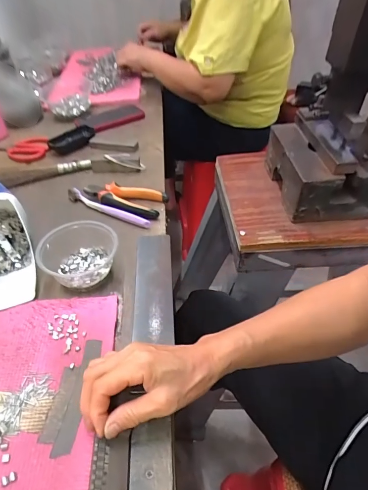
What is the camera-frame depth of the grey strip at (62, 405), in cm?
33.3
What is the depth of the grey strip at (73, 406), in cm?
33.7
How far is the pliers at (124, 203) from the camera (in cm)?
56.4
